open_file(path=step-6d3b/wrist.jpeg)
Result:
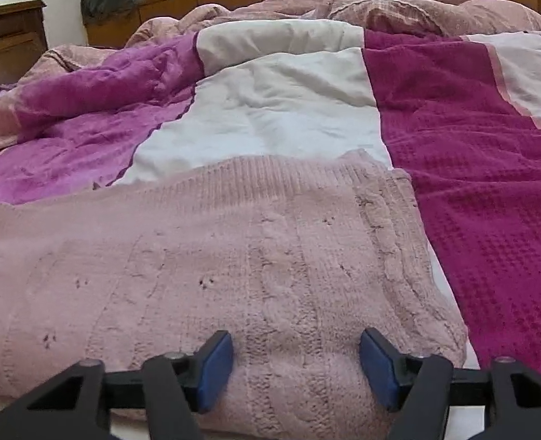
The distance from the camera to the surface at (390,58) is 47.1 cm.
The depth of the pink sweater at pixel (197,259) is 21.2 cm.
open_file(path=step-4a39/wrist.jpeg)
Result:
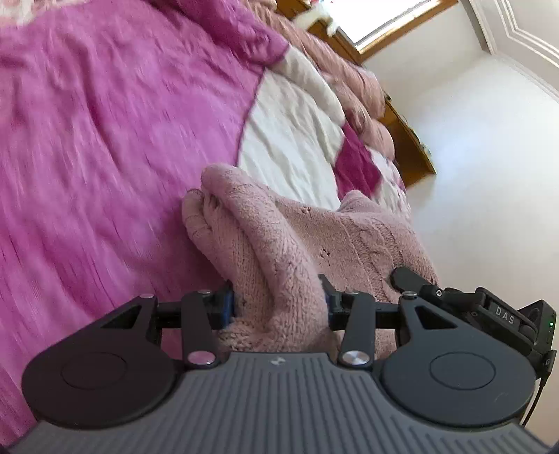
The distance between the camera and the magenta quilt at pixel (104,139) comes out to 20.5 cm.
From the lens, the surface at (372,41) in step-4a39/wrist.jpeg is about 218.2 cm away.
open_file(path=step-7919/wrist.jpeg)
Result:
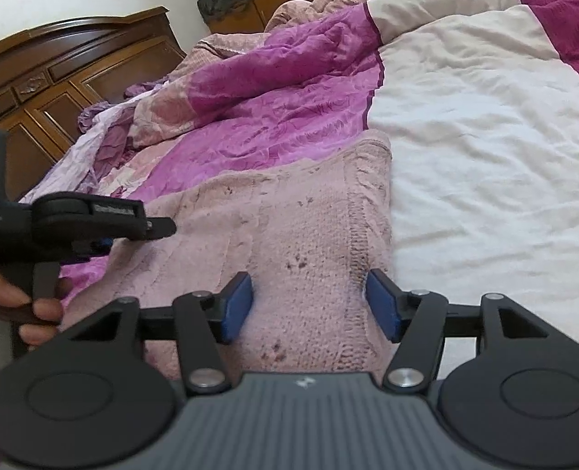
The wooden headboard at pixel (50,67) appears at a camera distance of 103.4 cm.
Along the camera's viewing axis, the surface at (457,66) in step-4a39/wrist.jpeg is 213.6 cm out.
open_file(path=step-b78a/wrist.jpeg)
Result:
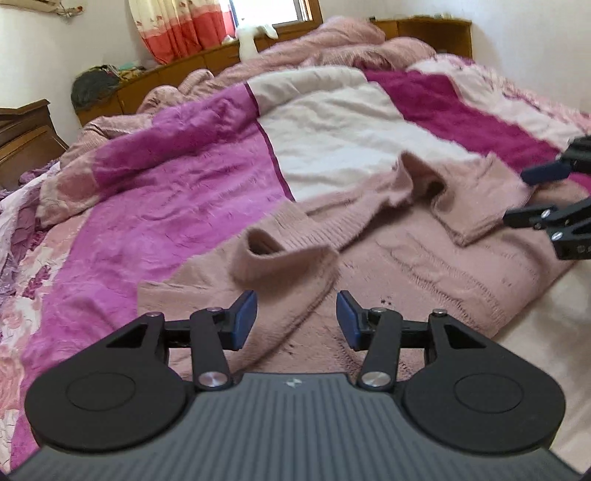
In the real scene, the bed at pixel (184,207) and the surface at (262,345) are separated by 29.7 cm, point to point.
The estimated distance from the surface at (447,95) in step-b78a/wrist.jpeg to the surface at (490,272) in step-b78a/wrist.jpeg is 51.7 cm.
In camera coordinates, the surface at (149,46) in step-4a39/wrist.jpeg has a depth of 31.4 cm.
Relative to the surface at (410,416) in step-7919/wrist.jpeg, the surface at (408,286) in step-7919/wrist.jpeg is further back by 14.1 cm.
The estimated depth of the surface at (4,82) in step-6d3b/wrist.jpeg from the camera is 130.9 cm.
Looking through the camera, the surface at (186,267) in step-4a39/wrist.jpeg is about 21.7 cm away.
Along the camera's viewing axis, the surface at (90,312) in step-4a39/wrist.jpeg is 13.5 cm out.
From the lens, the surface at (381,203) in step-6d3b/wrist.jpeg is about 24.2 cm away.
